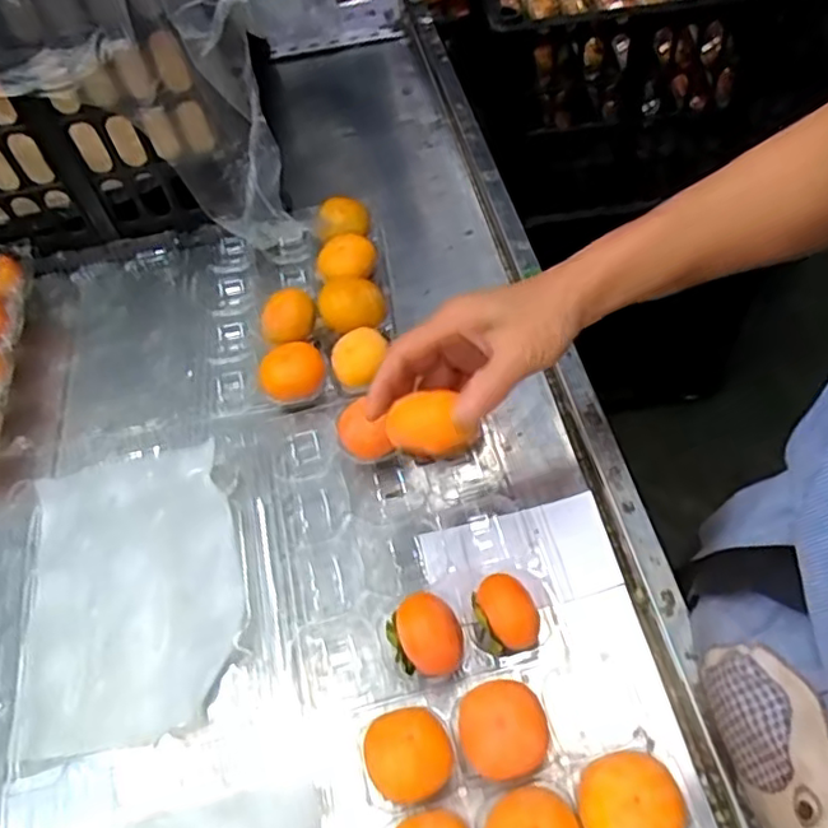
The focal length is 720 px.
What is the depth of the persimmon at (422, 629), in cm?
44.1
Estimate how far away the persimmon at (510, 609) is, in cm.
44.4
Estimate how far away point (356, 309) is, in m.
0.570
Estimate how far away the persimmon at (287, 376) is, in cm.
56.1
